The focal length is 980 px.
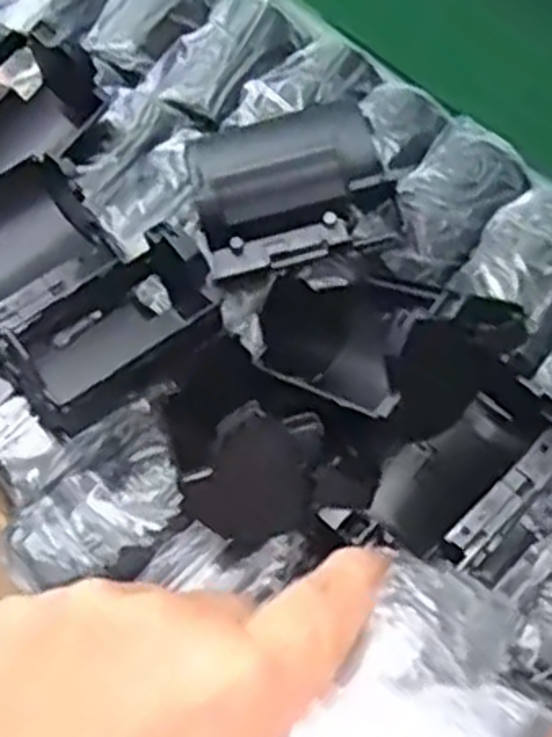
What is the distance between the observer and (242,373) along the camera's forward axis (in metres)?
0.315

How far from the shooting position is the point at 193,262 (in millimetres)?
312

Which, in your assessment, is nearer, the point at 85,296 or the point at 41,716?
the point at 41,716

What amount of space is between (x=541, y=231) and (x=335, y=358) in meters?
0.085

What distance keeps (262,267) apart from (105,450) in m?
0.083

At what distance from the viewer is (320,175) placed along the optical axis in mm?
327

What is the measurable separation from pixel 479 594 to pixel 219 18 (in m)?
0.281

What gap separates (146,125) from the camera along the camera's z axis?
0.390 m

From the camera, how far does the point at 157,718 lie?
19.1 cm

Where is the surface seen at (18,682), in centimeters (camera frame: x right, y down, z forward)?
(-5.3, 6.5, 20.1)

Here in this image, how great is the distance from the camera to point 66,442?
0.316 meters

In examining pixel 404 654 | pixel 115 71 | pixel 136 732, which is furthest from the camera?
pixel 115 71

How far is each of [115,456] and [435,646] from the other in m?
0.133

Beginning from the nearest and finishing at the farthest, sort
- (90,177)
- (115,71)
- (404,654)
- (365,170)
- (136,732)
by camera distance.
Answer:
(136,732)
(404,654)
(365,170)
(90,177)
(115,71)

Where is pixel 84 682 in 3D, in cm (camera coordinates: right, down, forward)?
(-3.9, 6.3, 19.8)

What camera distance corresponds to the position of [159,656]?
199 mm

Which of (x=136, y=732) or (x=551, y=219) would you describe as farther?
(x=551, y=219)

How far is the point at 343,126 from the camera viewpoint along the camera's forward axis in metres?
0.338

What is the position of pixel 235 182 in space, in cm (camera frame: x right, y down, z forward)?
(-1.4, -6.3, 32.9)

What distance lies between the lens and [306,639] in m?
0.212

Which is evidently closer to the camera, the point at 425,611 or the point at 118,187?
the point at 425,611

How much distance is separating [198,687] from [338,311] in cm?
16.4

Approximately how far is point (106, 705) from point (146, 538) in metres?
0.109
